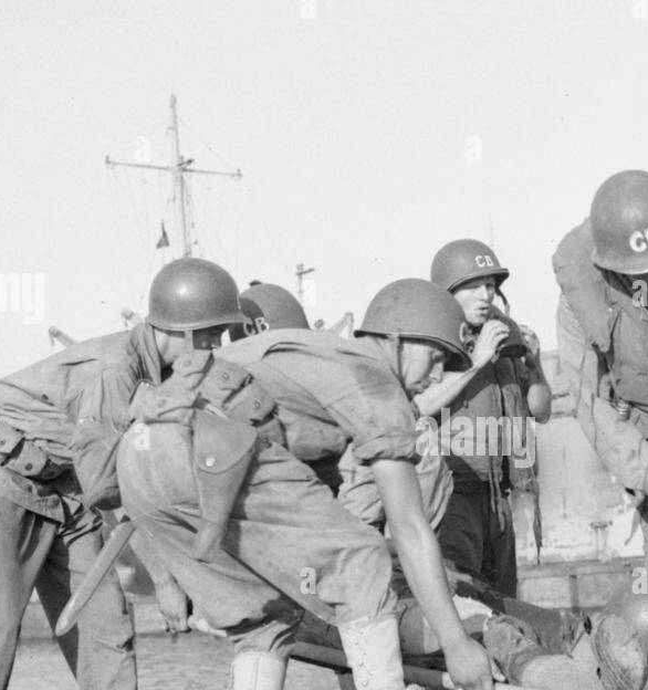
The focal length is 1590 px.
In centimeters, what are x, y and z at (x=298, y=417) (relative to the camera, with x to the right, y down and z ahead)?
(-9, 26, 571)

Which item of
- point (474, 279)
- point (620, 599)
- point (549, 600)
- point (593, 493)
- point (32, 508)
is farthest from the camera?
point (593, 493)

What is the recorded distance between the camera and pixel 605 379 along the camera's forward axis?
650cm

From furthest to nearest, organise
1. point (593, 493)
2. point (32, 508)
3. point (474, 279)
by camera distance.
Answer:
point (593, 493)
point (474, 279)
point (32, 508)

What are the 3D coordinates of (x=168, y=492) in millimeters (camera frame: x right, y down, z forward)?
(-523, 499, 5414)

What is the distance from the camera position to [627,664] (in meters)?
5.13

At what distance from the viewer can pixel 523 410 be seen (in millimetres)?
7681

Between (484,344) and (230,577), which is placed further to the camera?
(484,344)

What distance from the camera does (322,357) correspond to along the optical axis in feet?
18.9

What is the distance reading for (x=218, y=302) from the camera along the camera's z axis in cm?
580

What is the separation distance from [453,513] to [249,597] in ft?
6.40

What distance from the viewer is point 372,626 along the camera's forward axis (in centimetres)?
532

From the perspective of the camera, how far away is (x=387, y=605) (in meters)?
5.38

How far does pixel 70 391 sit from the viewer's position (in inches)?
260

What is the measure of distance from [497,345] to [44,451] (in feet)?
7.28

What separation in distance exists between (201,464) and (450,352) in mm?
1270

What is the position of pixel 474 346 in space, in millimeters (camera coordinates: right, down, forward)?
(699, 6, 7388)

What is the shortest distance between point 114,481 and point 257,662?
83 centimetres

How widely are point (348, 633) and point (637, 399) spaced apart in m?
1.76

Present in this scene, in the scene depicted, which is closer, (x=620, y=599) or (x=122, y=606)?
(x=620, y=599)

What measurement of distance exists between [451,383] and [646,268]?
5.17 ft

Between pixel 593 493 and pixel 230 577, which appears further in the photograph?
pixel 593 493

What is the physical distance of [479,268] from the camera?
7.76 meters
